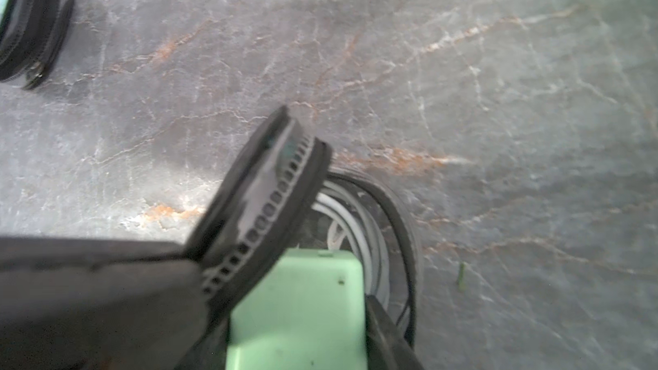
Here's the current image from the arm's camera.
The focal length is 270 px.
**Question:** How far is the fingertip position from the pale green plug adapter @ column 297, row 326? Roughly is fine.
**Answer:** Around 1 inch

